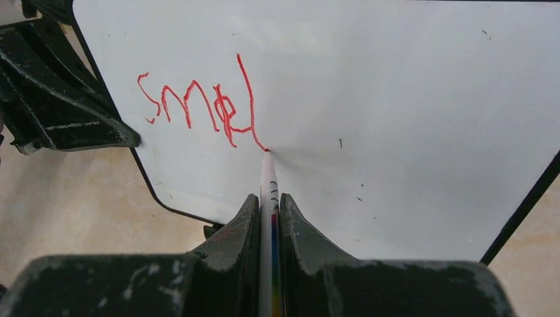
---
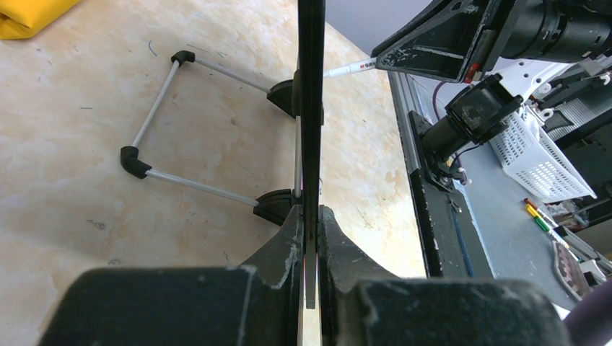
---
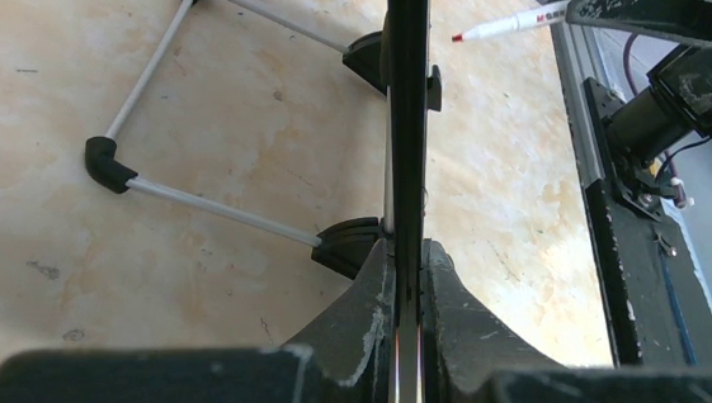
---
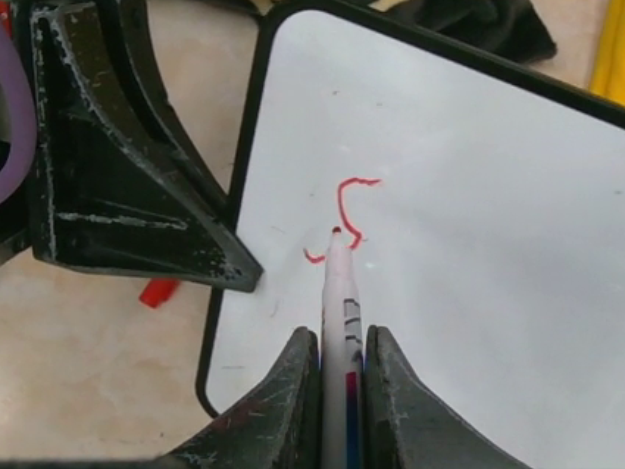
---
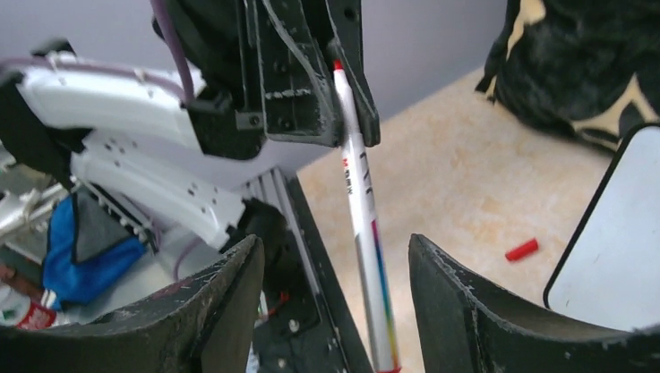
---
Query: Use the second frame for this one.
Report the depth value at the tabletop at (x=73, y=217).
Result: 17.9 cm.
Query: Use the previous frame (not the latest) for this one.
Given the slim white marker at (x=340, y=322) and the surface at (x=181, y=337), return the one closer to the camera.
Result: The slim white marker at (x=340, y=322).
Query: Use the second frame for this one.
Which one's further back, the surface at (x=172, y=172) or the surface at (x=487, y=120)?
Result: The surface at (x=487, y=120).
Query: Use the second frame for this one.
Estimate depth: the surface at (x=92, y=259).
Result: 17.3 cm.
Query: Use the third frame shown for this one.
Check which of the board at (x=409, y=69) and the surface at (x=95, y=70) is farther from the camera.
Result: The surface at (x=95, y=70).
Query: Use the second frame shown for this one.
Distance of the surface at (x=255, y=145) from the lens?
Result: 30.7 cm.
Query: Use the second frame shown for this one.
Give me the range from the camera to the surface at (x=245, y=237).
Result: 24.1 cm.
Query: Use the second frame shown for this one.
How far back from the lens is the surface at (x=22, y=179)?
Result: 17.5 cm.
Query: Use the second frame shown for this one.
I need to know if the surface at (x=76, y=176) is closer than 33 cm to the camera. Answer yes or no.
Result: Yes.
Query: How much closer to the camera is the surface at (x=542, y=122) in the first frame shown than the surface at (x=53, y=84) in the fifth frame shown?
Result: 24.7 cm.
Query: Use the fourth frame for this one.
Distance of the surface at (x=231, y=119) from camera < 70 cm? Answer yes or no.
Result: Yes.
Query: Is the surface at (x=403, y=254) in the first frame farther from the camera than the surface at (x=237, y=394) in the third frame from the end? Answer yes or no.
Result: Yes.
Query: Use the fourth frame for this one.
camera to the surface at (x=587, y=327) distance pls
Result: 22.0 cm.
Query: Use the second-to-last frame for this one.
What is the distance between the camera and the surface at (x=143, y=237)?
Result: 25.5 cm.
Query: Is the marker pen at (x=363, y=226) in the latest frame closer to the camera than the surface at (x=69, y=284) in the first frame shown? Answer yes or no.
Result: No.
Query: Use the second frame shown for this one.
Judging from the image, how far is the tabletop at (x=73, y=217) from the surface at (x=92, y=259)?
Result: 2.8 cm.
